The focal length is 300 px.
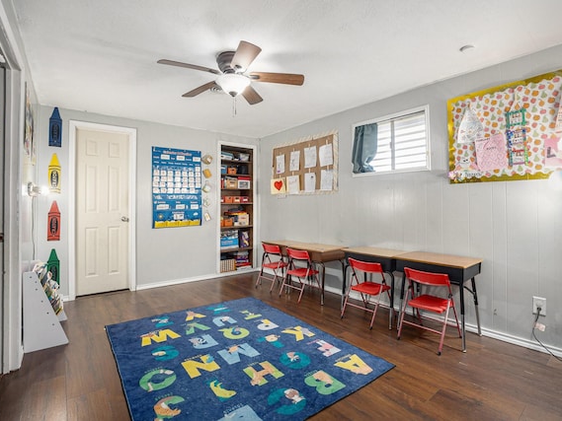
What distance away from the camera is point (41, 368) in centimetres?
237

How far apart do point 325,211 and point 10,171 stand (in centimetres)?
339

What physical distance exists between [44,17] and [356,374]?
3382mm

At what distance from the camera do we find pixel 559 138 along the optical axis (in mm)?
2305

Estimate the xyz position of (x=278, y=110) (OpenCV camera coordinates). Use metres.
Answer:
(-0.03, -1.40, 4.16)

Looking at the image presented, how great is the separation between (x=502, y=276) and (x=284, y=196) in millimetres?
3282

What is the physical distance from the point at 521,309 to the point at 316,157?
3.03 metres

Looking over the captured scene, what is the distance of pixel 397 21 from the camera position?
2.11m

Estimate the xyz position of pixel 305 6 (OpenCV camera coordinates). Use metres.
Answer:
(0.17, -1.36, 1.97)

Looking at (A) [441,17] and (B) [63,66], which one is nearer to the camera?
(A) [441,17]

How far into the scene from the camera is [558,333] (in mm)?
2327

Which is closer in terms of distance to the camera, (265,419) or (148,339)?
(265,419)

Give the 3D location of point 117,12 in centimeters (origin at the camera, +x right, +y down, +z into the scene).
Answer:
(-113, -137, 210)

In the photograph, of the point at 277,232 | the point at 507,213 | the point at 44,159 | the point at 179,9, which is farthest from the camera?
the point at 277,232

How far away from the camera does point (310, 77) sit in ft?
10.0

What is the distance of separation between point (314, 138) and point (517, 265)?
300cm

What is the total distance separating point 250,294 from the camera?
4.18 m

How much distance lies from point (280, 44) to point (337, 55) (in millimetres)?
532

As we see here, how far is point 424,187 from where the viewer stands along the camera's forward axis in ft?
10.5

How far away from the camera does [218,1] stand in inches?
77.3

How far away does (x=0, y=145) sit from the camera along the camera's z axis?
85.6 inches

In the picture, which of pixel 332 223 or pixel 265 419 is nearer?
pixel 265 419

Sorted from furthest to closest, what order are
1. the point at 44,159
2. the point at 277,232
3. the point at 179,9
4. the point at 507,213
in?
1. the point at 277,232
2. the point at 44,159
3. the point at 507,213
4. the point at 179,9
